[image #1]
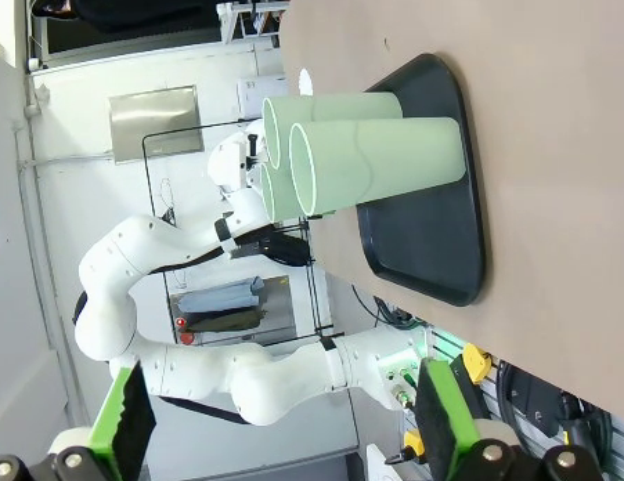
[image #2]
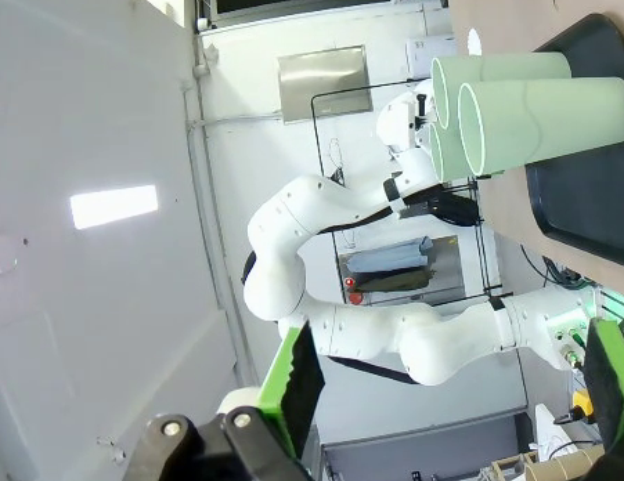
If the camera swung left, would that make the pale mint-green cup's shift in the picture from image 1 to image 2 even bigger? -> yes
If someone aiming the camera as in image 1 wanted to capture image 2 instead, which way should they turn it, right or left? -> left
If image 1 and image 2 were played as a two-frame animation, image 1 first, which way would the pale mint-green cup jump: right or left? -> right
